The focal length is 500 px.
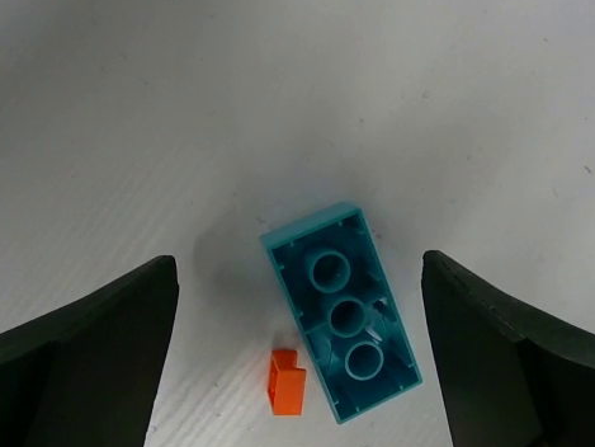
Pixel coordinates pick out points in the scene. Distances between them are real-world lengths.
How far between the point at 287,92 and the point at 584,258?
0.136 metres

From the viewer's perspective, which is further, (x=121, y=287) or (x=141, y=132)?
(x=141, y=132)

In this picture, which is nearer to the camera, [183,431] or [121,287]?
[121,287]

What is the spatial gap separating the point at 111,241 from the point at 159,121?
4.2cm

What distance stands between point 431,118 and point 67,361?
139mm

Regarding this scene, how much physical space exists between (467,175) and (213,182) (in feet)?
0.302

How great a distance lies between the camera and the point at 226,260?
0.171m

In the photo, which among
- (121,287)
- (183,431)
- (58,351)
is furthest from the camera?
(183,431)

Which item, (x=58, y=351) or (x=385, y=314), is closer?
(x=58, y=351)

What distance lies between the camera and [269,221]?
0.172 meters

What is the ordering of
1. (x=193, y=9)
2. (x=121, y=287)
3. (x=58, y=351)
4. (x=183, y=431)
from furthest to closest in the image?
(x=183, y=431) → (x=193, y=9) → (x=121, y=287) → (x=58, y=351)

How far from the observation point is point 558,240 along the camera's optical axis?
19.4 cm

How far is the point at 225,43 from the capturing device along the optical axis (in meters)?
0.160

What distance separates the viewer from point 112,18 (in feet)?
0.501

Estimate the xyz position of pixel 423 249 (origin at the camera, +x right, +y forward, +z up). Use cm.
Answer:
(4.6, 18.4, -1.0)

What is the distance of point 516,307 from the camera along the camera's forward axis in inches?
3.84

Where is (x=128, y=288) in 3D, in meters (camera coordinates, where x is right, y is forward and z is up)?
(-0.038, 0.117, -0.015)

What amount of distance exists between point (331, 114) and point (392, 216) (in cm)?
4.2

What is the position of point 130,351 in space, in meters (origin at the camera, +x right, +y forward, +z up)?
(-0.038, 0.115, -0.029)

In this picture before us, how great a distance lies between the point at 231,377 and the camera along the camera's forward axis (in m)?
0.178

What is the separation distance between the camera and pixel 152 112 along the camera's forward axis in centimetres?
15.9

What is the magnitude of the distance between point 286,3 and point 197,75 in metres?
0.038

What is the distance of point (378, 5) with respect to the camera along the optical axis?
167 millimetres
